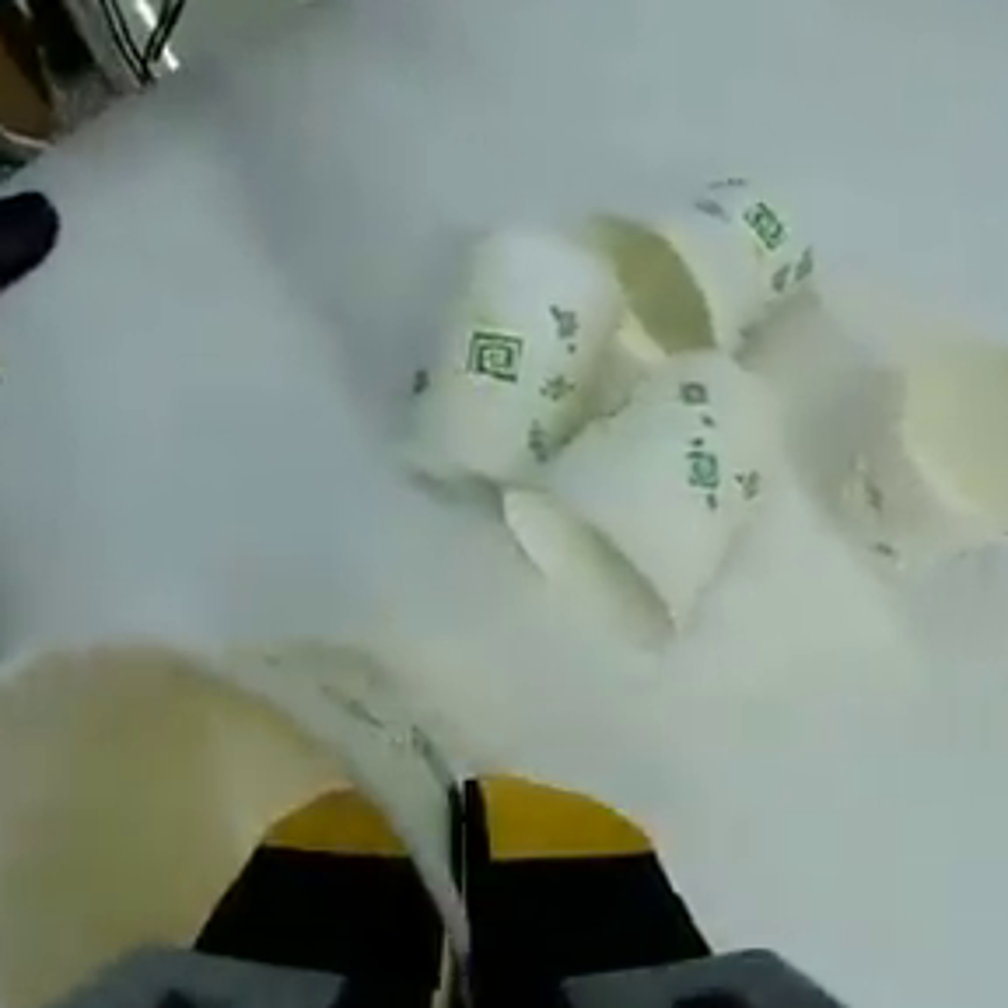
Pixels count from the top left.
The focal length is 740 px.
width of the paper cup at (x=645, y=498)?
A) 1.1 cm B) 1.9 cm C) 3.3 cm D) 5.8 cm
D) 5.8 cm
